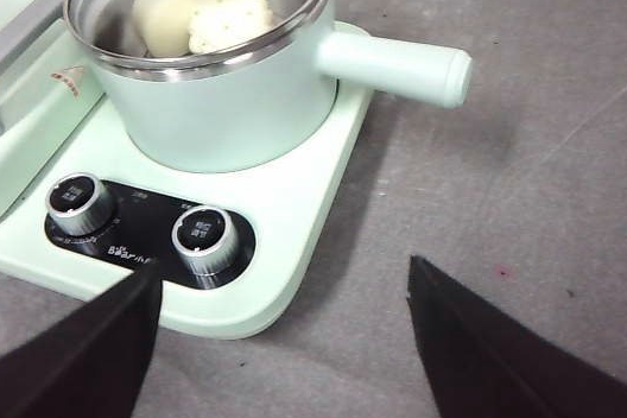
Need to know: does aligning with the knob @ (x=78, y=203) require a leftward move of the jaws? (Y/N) Y
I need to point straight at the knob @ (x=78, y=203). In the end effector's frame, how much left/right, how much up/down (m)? left: 0.117 m, down: 0.069 m
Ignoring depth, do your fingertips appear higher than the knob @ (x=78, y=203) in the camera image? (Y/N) N
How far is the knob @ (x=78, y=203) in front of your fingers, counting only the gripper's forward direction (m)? 0.171 m
